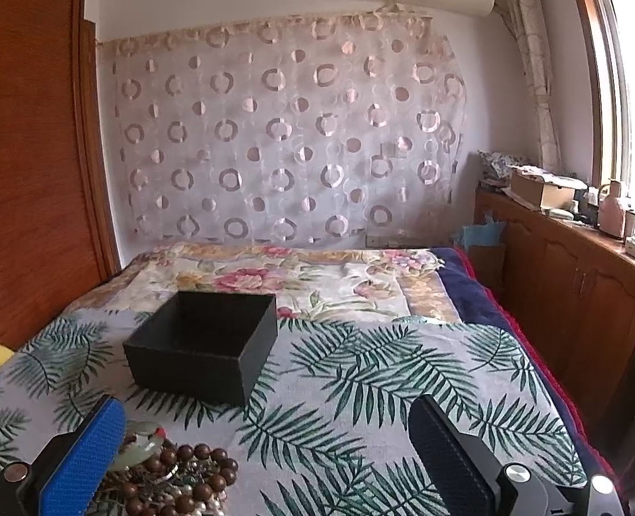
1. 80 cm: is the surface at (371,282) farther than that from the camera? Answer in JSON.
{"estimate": true}
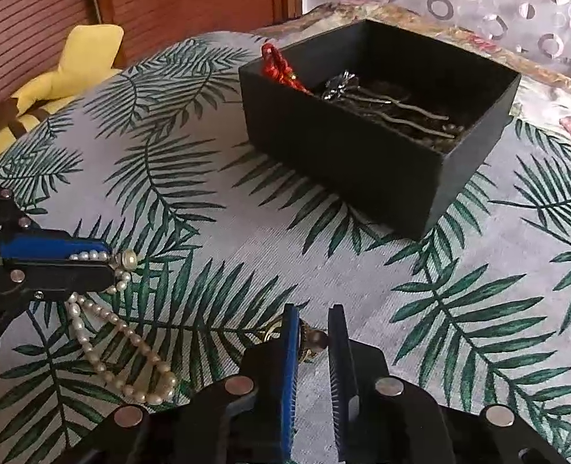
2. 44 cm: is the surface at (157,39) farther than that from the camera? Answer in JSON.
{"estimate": true}
